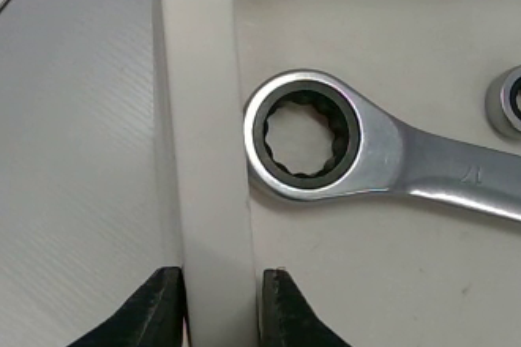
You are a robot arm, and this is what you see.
(1) How far laterally do the gripper fingers have to travel to be aligned with the larger wrench located at <384, 155>?
Solution: Right by 0.040 meters.
(2) Determine the axial distance between the fingertips and the larger wrench located at <384, 155>.
Solution: 0.026 meters.
